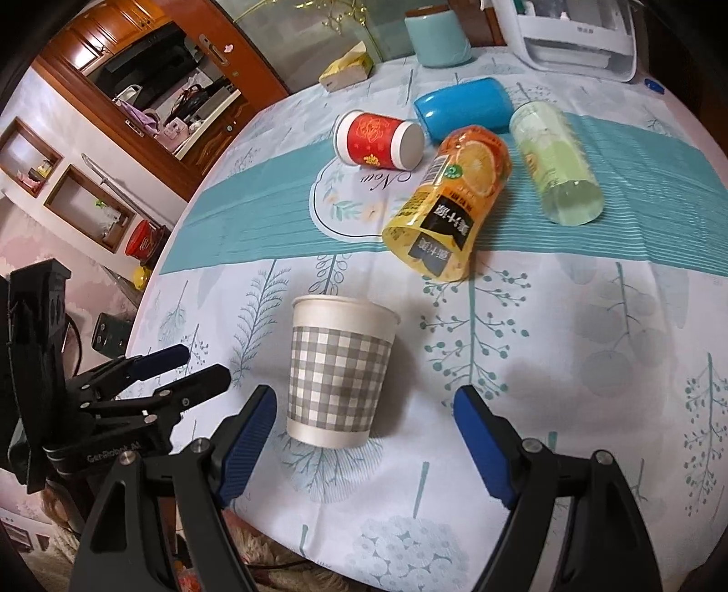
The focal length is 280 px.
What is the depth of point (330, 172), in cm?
32.8
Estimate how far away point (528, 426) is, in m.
0.14
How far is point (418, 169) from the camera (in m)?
0.27
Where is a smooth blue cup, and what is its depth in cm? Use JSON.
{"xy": [481, 101], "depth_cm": 20.8}
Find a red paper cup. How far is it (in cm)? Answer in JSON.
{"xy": [365, 138], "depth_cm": 24.2}
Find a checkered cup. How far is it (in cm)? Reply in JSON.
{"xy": [342, 338], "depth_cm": 15.2}
